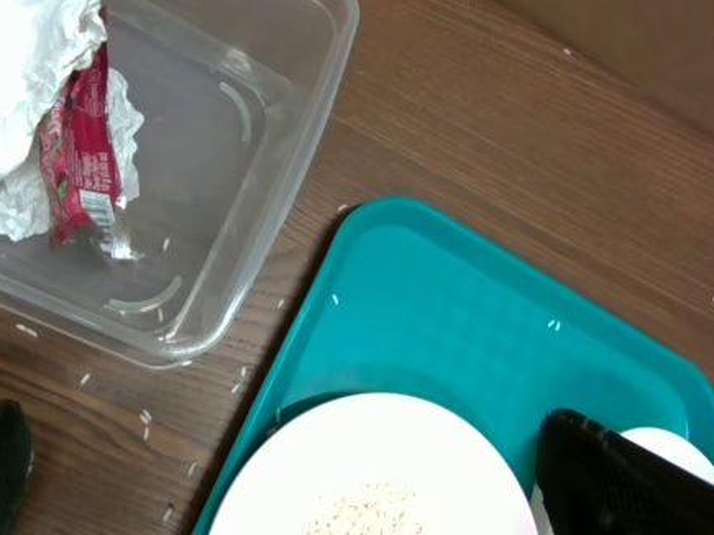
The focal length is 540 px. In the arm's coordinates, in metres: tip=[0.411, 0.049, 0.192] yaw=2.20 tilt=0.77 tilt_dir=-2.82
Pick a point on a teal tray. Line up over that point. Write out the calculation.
Teal tray: pixel (435, 332)
Where the gripper would land: (172, 401)
Gap right in the picture ~ 0.156 m
Gap up in the picture ~ 0.042 m
Picture right, in the arm's axes = (cos(yaw), sin(yaw)) = (cos(2.20), sin(2.20)) = (-0.589, 0.808)
Picture up, in the arm's axes = (-sin(yaw), cos(yaw)) = (-0.808, -0.589)
Move = gap right * picture right + gap up * picture up = 0.156 * (-0.589, 0.808) + 0.042 * (-0.808, -0.589) = (-0.126, 0.101) m
Goal = tip + move = (0.411, 0.049) + (-0.126, 0.101) = (0.285, 0.150) m
Length of the move = sqrt((-0.126)**2 + 0.101**2) = 0.161 m
Lined up already (within 0.02 m)? 0.161 >= 0.02, so no
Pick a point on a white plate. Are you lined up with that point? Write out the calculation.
White plate: pixel (384, 438)
Where the gripper would land: (172, 401)
Gap right in the picture ~ 0.113 m
Gap up in the picture ~ -0.018 m
Picture right, in the arm's axes = (cos(yaw), sin(yaw)) = (cos(2.20), sin(2.20)) = (-0.589, 0.808)
Picture up, in the arm's axes = (-sin(yaw), cos(yaw)) = (-0.808, -0.589)
Move = gap right * picture right + gap up * picture up = 0.113 * (-0.589, 0.808) + (-0.018) * (-0.808, -0.589) = (-0.052, 0.102) m
Goal = tip + move = (0.411, 0.049) + (-0.052, 0.102) = (0.359, 0.151) m
Length of the move = sqrt((-0.052)**2 + 0.102**2) = 0.114 m
Lined up (within 0.02 m)? 0.114 >= 0.02, so no
